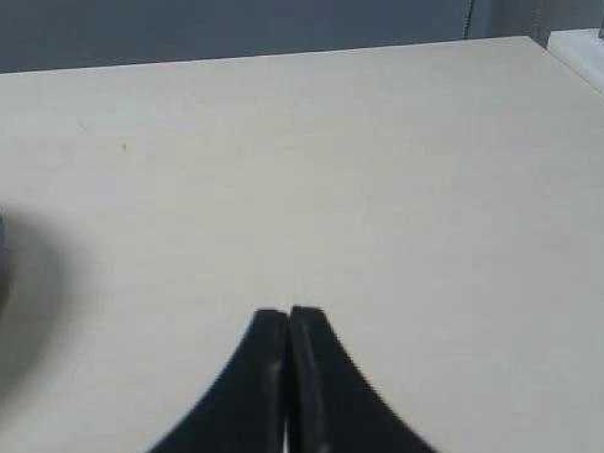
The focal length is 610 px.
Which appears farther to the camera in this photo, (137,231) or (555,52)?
(555,52)

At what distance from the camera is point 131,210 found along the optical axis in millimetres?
446

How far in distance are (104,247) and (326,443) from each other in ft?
1.203

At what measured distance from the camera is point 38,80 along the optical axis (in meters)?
0.618

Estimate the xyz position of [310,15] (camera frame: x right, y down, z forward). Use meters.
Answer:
(0.012, -0.297, 0.841)

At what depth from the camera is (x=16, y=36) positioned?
0.757 m

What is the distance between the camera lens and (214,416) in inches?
3.13

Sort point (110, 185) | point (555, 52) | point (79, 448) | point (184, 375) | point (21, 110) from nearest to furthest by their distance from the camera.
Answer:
point (79, 448) < point (184, 375) < point (110, 185) < point (21, 110) < point (555, 52)

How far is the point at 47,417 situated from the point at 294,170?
0.253 m

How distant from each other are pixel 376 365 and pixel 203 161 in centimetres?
23.9

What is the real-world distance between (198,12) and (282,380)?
783 mm

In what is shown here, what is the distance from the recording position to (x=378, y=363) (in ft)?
1.111

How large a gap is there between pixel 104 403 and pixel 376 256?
0.614 ft

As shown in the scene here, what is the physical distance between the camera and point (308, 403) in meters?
0.084

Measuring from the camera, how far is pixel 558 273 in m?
0.392

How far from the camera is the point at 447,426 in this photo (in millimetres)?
309

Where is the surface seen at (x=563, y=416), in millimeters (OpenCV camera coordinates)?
(130, 94, 314)

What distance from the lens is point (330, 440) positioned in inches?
2.94

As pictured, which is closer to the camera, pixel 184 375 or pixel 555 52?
pixel 184 375

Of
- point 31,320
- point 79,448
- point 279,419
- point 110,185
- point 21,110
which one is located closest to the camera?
point 279,419

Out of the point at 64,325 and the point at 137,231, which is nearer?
the point at 64,325

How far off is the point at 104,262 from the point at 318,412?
34.8 centimetres

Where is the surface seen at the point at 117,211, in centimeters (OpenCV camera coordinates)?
(-13.5, -1.1, 44.5)
